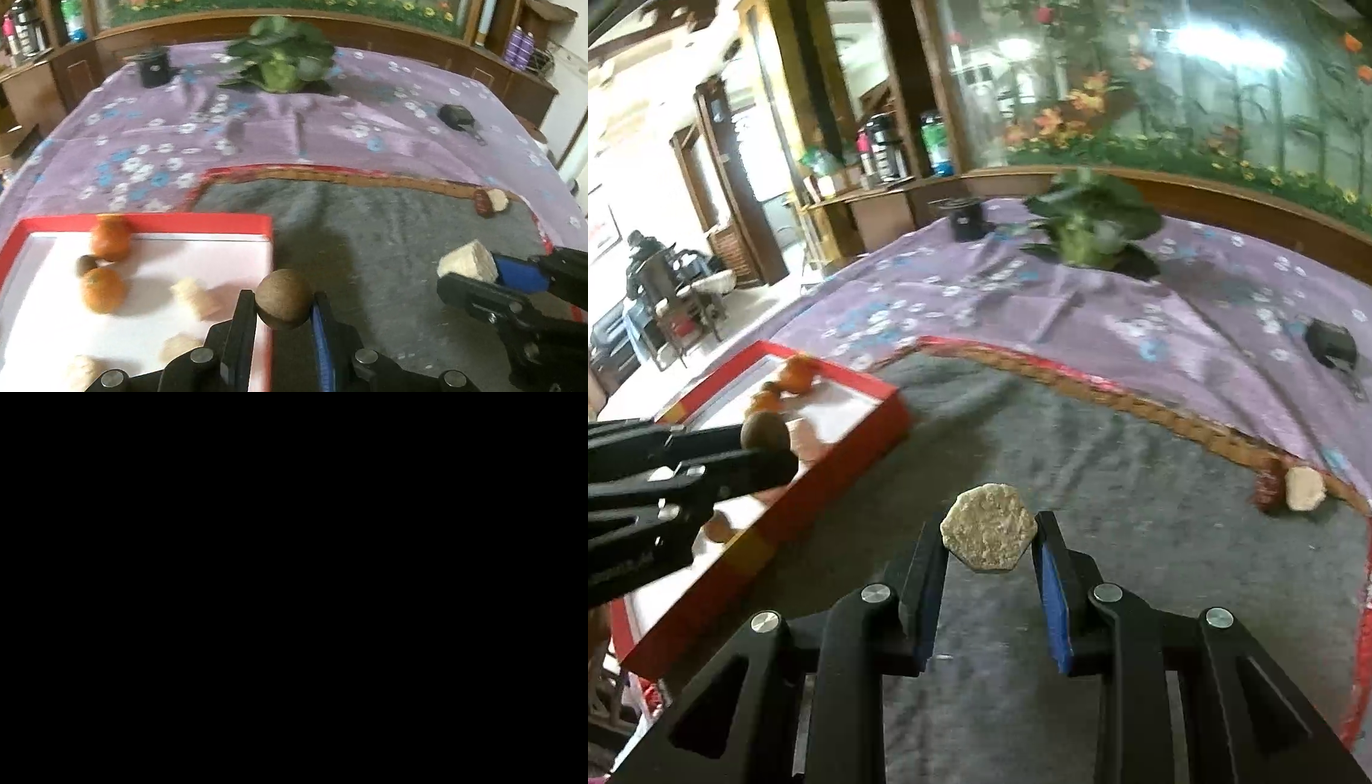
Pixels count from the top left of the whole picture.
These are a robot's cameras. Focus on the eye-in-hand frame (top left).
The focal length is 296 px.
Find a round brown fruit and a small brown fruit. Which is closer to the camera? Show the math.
Round brown fruit: at (283, 299), depth: about 10.6 cm
Small brown fruit: at (86, 264), depth: about 18.6 cm
Depths: 10.6 < 18.6
Answer: round brown fruit
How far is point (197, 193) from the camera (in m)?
0.26
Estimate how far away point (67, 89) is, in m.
1.04
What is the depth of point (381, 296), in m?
0.21
